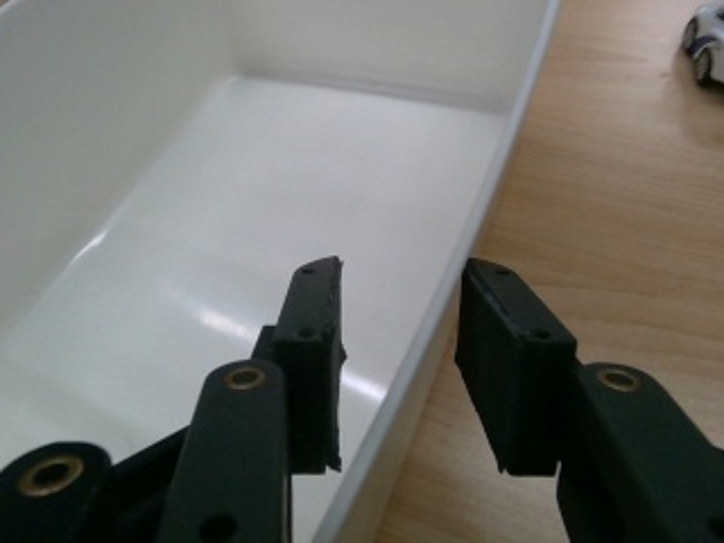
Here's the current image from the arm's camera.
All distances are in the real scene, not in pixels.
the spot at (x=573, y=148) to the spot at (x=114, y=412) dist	9.0 inches
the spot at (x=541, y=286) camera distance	7.7 inches
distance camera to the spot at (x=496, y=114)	9.8 inches
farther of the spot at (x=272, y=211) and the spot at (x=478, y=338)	the spot at (x=272, y=211)
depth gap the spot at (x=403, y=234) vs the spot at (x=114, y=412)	1.3 inches
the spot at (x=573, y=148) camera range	9.1 inches
